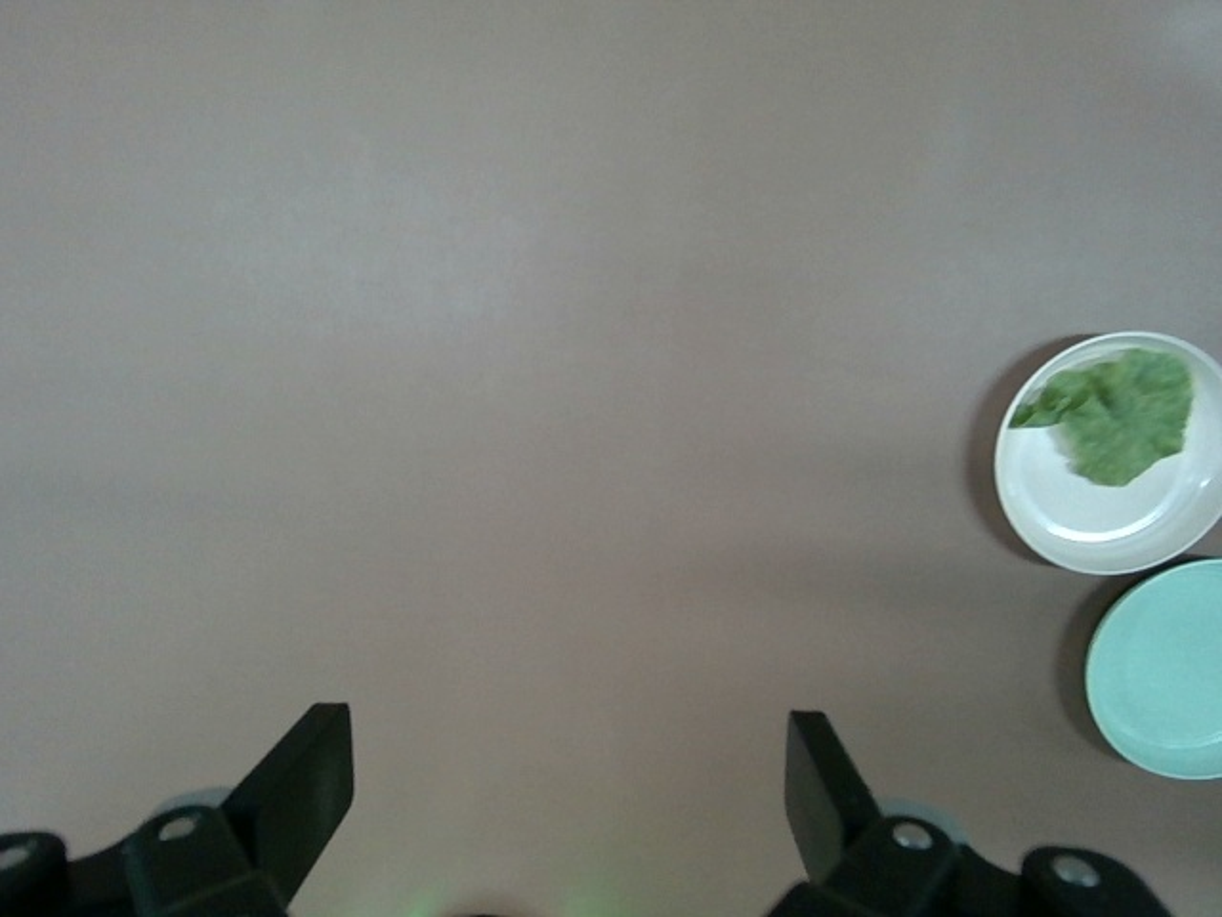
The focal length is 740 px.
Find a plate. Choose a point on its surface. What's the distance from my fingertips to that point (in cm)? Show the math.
Where the fingertips would meet: at (570, 746), depth ≈ 16.4 cm
Plate: at (1083, 526), depth ≈ 61.6 cm
Forward = object depth - fingertip depth = 61.6 - 16.4 = 45.2 cm
Right of the fingertips ≈ 40.2 cm
Down from the fingertips ≈ -1.2 cm
Total distance = √(forward² + right² + down²) = √(45.2² + 40.2² + (-1.2)²) = 60.5 cm
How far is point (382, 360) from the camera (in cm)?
61.7
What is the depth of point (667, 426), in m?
0.620
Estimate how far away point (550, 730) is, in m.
0.668
